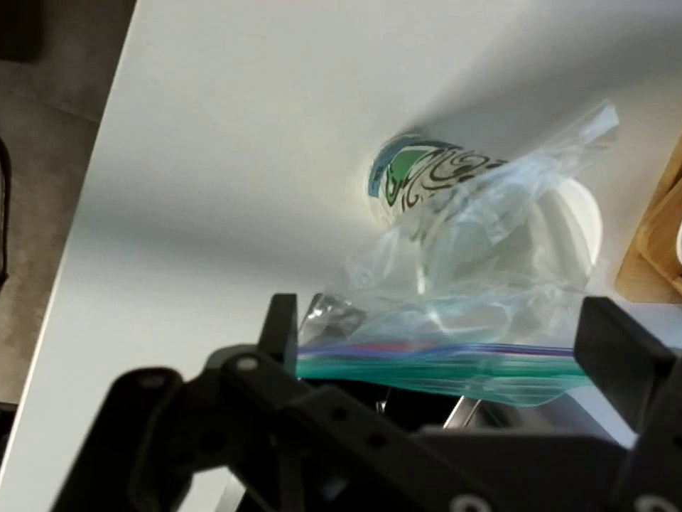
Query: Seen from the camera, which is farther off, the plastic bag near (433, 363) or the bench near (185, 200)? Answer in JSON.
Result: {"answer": "bench"}
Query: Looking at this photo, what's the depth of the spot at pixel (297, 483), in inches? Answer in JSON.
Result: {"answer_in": 3.9}
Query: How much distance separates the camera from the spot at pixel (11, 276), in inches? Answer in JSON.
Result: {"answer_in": 41.1}
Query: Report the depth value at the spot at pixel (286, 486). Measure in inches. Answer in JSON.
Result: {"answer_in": 3.9}
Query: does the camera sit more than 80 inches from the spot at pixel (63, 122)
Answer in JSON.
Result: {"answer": false}
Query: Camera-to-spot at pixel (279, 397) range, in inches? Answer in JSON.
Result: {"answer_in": 4.0}
